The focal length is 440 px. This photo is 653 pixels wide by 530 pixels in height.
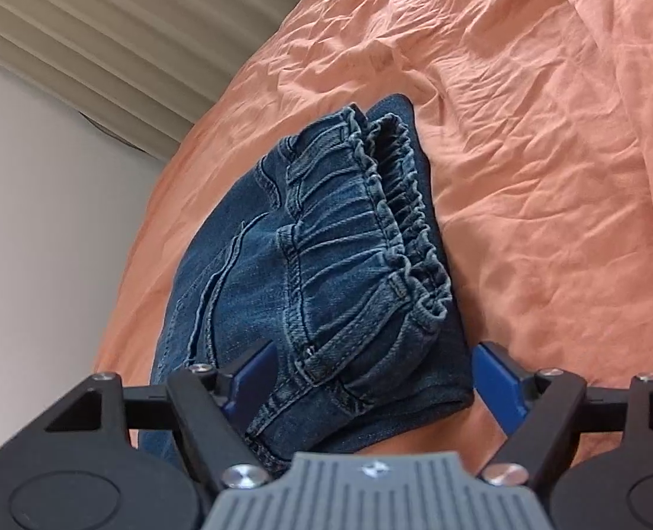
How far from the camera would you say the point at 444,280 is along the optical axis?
0.563 ft

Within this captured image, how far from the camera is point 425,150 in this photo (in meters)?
0.24

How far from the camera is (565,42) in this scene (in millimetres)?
184

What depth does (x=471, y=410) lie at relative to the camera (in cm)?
15.3

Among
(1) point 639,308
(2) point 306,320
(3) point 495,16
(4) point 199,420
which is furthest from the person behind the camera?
(3) point 495,16

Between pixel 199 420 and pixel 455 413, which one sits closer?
pixel 199 420

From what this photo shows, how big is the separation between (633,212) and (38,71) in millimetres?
2150

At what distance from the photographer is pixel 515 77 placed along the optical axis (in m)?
0.20

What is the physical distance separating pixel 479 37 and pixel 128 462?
29.0cm

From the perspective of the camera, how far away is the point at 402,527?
0.05 metres

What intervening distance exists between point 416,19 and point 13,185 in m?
1.67

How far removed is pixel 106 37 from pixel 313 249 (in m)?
1.78

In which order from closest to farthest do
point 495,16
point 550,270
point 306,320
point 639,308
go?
1. point 639,308
2. point 550,270
3. point 306,320
4. point 495,16

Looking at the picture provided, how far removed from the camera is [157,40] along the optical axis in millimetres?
1472

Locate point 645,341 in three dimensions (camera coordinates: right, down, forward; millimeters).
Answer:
(94, 25, 106)

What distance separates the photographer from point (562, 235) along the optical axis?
0.15 metres

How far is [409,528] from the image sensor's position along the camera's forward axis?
47 millimetres

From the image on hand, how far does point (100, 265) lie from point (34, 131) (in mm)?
690

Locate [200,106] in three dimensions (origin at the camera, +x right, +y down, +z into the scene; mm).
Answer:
(-538, -647, 1704)

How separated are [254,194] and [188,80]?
156.8 centimetres

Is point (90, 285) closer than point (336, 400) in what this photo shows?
No

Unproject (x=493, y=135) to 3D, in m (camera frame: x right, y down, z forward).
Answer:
(0.082, -0.065, 0.202)
